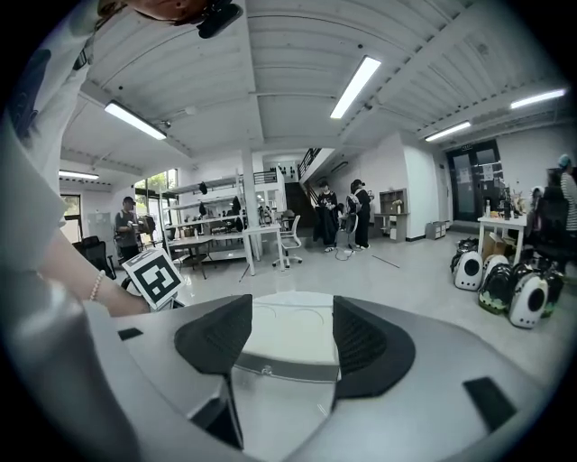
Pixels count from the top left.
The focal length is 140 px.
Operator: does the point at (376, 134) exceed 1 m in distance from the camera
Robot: yes
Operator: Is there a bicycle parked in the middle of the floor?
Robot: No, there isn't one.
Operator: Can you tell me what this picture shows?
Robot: It is a fisheye view past gripper jaws into a bright workshop-like room with shelves, tables, several people, a staircase at the back and a group of black-and-white rounded objects on the floor at the right.
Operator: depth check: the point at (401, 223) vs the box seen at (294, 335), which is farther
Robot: The point at (401, 223) is further away.
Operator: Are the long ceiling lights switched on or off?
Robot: The long ceiling lights are switched on.
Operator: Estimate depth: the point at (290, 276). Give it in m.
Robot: About 2.04 m from the camera.
